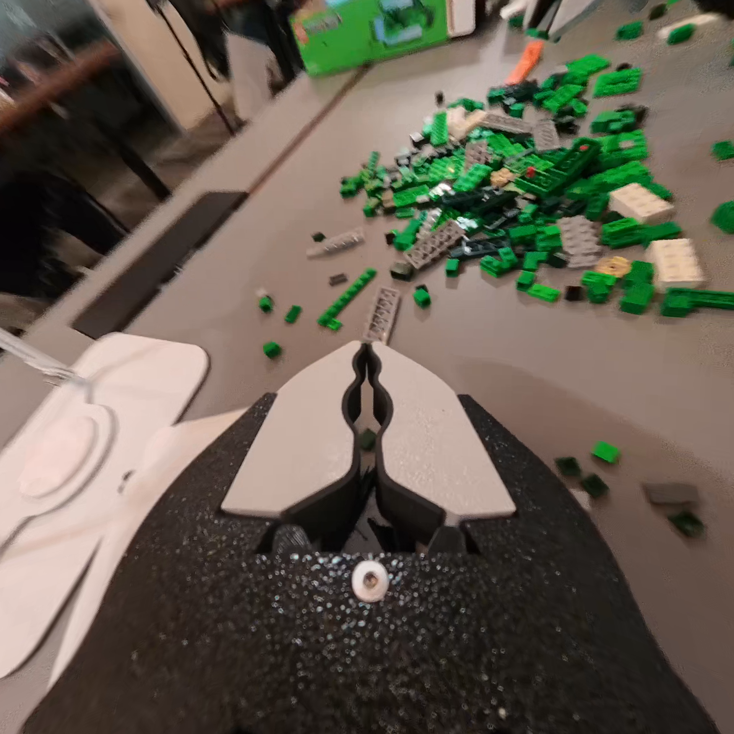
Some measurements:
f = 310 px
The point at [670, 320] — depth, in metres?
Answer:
Roughly 0.165 metres from the viewpoint.
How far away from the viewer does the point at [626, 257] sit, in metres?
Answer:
It's 0.191 metres away.
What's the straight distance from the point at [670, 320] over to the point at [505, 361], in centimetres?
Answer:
I get 8.5 centimetres.
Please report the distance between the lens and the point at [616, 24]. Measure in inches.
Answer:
The depth is 13.3 inches.
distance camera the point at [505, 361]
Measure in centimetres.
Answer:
Estimated at 18.1 centimetres.
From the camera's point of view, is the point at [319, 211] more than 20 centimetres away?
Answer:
Yep.
